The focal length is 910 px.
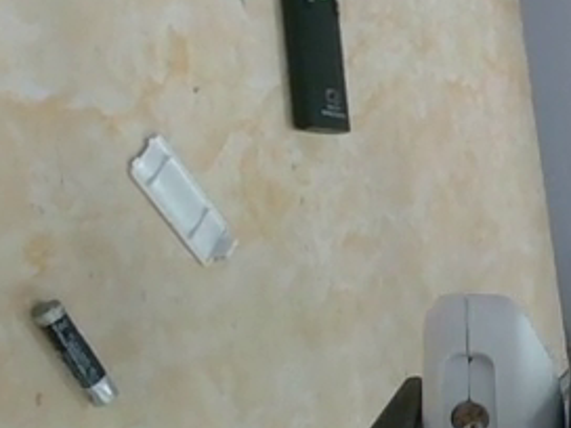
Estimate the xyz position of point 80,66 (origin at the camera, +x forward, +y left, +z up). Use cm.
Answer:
(37.0, 7.2, 5.4)

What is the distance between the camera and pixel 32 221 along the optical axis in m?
0.345

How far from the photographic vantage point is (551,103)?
2.612 ft

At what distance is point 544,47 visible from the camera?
79.3 centimetres

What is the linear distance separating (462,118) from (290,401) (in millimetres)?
278

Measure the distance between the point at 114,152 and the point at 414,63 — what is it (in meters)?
0.267

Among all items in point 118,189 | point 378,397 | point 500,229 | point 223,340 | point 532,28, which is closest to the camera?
point 118,189

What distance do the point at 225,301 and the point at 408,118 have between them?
210 millimetres

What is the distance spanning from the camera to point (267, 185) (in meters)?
0.453

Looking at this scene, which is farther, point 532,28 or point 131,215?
point 532,28

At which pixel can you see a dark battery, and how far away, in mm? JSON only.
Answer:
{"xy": [72, 353], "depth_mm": 341}

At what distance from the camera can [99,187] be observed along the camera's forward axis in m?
0.370

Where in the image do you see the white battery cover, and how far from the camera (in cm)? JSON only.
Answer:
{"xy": [181, 198], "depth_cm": 40.2}

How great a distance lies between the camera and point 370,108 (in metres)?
0.536

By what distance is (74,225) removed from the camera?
1.177ft

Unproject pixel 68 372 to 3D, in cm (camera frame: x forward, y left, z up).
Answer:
(34.8, 7.5, -5.7)

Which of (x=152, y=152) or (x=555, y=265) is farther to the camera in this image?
(x=555, y=265)

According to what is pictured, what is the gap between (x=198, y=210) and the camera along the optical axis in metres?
0.409

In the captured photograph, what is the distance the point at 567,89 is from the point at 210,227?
0.480m
